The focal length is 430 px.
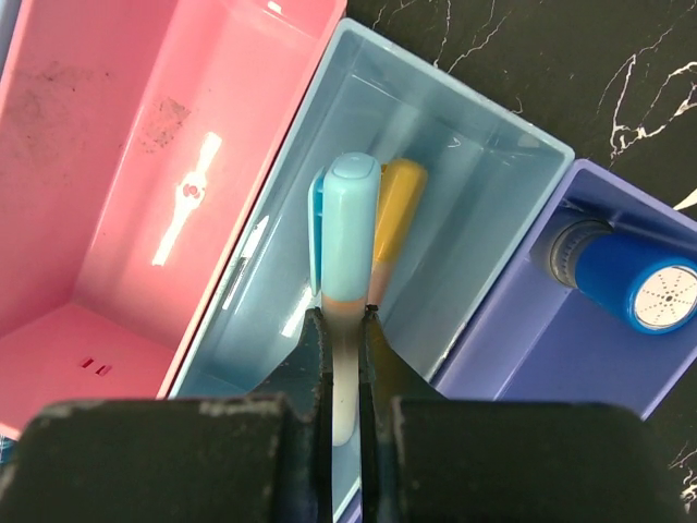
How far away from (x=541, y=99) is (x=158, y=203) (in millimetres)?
174

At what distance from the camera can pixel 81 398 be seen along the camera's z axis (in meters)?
0.16

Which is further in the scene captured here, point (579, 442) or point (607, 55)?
point (607, 55)

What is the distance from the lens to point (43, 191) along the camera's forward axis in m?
0.15

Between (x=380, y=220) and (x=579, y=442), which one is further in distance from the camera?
(x=380, y=220)

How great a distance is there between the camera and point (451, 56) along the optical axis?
0.18 metres

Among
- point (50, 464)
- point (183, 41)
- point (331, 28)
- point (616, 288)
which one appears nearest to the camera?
point (50, 464)

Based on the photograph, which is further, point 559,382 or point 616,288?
point 559,382

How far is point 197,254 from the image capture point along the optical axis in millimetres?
196

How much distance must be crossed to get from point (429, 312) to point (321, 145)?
3.25 inches

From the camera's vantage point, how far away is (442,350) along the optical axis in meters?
0.14

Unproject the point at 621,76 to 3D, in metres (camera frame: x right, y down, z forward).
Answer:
(0.114, -0.081, 0.179)

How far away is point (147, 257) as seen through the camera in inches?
7.75

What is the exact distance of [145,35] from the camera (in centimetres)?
15.8

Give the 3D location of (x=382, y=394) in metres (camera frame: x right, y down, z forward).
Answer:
(0.006, 0.024, 0.079)

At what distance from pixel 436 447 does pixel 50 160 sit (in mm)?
161

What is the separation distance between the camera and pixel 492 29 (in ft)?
0.57

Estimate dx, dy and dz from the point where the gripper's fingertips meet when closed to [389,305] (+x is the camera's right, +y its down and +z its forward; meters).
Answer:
(0.019, -0.001, 0.051)

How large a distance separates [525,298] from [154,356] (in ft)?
0.59

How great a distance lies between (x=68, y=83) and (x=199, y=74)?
0.05m

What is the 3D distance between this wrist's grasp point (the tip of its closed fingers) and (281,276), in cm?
5.6

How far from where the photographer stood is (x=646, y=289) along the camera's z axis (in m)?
0.14

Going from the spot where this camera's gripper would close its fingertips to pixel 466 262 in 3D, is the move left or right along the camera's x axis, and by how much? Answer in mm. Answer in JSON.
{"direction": "right", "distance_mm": 42}

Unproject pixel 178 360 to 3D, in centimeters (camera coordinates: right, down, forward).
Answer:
(-5.5, 3.0, 13.4)

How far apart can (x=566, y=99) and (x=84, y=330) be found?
0.776ft

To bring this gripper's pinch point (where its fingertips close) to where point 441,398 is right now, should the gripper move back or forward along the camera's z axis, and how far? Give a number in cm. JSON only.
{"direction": "back", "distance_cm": 7.3}

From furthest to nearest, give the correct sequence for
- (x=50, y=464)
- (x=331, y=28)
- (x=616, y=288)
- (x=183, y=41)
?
(x=183, y=41) → (x=616, y=288) → (x=331, y=28) → (x=50, y=464)
